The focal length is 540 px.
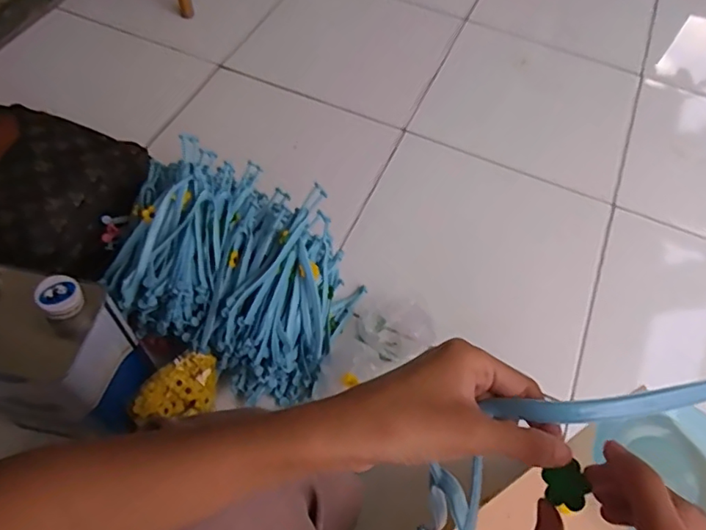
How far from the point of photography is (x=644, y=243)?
101.2 centimetres

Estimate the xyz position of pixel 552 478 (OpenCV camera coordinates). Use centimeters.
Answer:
(9.5, 10.1, 25.8)

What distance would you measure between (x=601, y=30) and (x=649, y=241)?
522 mm

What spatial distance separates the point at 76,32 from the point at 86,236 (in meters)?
0.561

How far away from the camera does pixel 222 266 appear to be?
27.08 inches

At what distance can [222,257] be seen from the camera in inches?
27.12

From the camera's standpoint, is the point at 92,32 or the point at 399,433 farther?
the point at 92,32

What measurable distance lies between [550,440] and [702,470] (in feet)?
0.956

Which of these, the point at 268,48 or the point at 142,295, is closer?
the point at 142,295

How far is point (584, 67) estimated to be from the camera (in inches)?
46.05

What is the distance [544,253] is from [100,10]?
103.0cm

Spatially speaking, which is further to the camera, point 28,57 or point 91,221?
point 28,57

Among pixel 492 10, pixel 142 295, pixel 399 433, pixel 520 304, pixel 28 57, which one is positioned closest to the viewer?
pixel 399 433

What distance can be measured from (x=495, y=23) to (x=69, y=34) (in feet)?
2.934

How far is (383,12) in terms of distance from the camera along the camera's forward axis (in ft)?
3.871

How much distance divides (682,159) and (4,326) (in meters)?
1.124

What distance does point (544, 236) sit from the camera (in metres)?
0.918

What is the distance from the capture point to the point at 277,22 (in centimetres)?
113.1

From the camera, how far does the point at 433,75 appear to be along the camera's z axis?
3.593 feet

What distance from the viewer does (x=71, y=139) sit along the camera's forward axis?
2.374ft

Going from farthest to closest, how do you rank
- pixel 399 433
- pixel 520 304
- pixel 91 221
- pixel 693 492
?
pixel 520 304, pixel 91 221, pixel 693 492, pixel 399 433

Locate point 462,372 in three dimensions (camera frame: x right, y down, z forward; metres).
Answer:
(0.054, 0.053, 0.266)

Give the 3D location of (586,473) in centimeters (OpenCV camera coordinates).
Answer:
(10.9, 9.7, 25.3)
